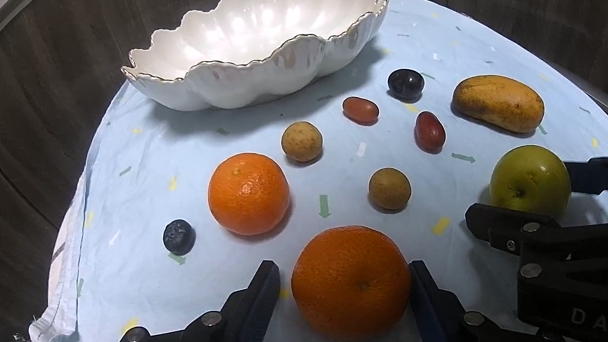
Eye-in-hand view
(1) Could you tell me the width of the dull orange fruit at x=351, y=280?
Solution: 44 millimetres
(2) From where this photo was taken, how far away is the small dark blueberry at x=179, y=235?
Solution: 138 millimetres
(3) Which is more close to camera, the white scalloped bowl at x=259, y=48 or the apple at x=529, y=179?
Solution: the apple
